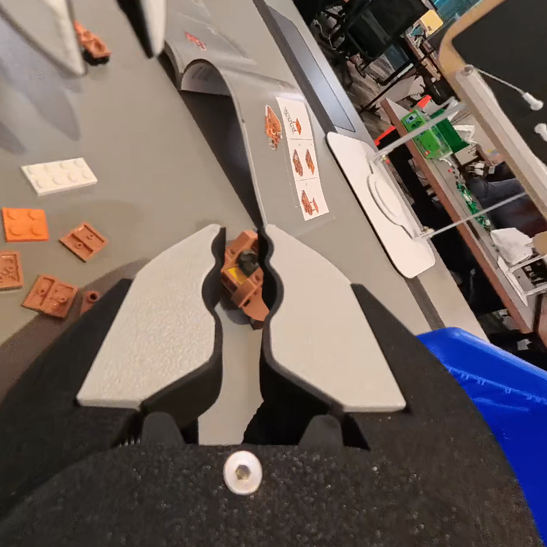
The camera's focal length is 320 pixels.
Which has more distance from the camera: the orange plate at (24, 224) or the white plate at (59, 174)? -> white plate
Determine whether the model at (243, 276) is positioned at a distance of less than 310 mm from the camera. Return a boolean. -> True
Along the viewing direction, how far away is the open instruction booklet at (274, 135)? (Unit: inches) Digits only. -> 10.7
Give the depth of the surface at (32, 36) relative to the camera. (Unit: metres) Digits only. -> 0.095
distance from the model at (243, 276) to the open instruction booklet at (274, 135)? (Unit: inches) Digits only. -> 5.6
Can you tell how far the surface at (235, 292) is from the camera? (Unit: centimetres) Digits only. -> 19.2
